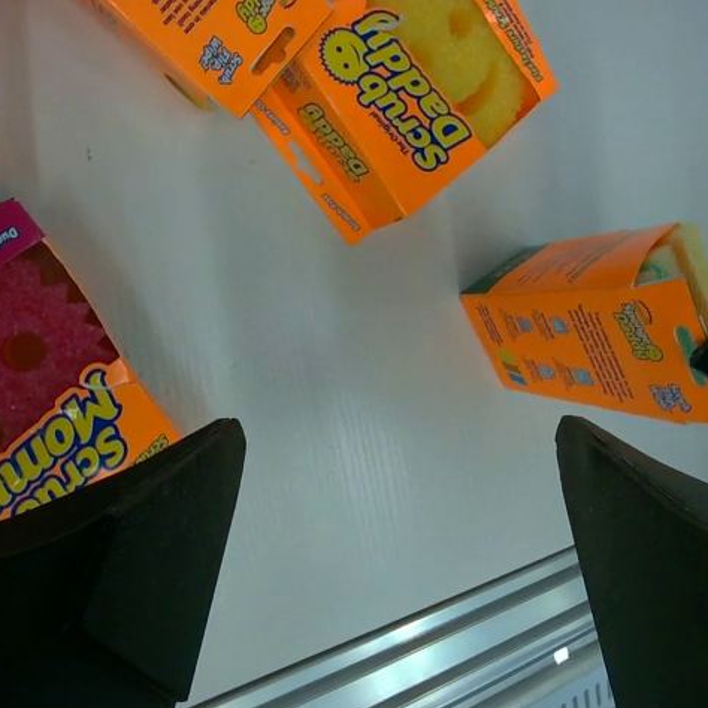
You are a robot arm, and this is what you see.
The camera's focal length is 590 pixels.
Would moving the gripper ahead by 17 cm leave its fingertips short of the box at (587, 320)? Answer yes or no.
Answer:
No.
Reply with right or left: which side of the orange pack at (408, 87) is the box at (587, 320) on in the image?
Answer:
Right.
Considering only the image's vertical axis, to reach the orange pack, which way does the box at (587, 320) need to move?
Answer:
Up.
